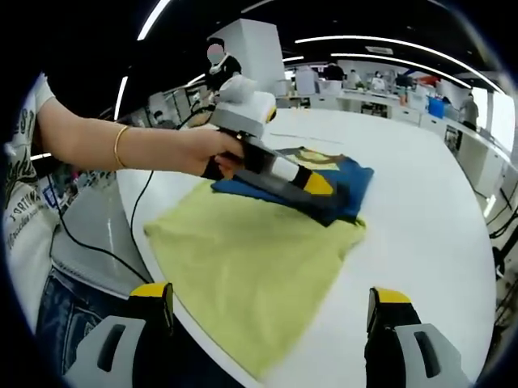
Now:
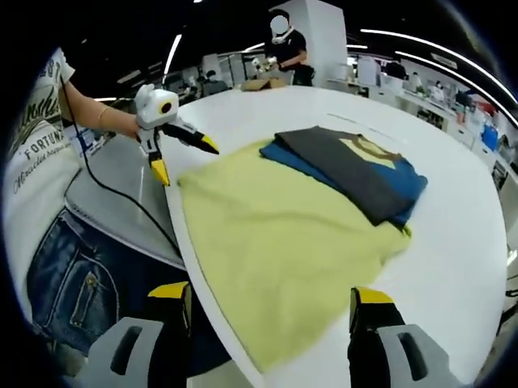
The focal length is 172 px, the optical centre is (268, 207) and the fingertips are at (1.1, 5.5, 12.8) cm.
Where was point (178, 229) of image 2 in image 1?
[153, 271]
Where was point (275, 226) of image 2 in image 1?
[236, 251]
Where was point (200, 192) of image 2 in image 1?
[165, 235]
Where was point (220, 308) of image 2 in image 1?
[204, 330]
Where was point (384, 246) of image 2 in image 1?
[339, 243]
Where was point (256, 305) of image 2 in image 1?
[235, 322]
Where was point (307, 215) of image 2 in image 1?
[263, 234]
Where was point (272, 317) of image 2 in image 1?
[252, 329]
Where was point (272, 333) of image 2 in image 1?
[256, 343]
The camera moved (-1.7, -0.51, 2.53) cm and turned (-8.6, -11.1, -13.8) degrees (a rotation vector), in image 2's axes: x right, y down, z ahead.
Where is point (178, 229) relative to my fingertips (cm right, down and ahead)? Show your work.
In image 1: (153, 271)
Lens distortion: too large to triangulate
Depth ≈ 23.1 cm
Right of the camera ≈ -13.4 cm
Down from the camera ≈ 3.2 cm
Offset = (right, down, depth) − fingertips = (-13.4, 3.2, 23.1) − (1.1, 5.5, 12.8) = (-14.5, -2.3, 10.3) cm
If I closed now, would that point be between the fingertips? no
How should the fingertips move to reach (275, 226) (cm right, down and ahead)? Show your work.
In image 1: (236, 251)
Lens distortion: too large to triangulate
Depth ≈ 21.5 cm
Right of the camera = (x − centre x) × depth / focal length = (275 − 268) × 21.5 / 172 = 0.9 cm
Down from the camera = (y − centre y) × depth / focal length = (226 − 207) × 21.5 / 172 = 2.4 cm
Offset = (right, down, depth) − fingertips = (0.9, 2.4, 21.5) − (1.1, 5.5, 12.8) = (-0.2, -3.1, 8.7) cm
If I closed now, would that point be between the fingertips? no
